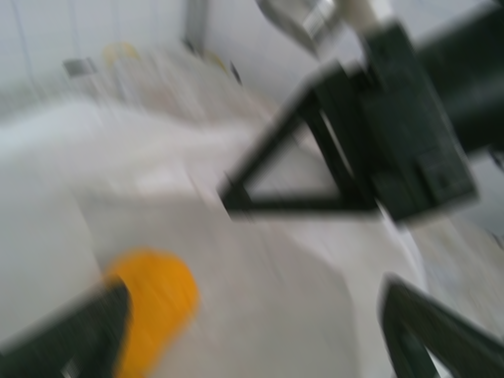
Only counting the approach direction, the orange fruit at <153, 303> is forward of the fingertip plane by 8 centimetres.
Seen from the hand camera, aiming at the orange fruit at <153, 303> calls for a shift down.
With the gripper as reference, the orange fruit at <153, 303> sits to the left.
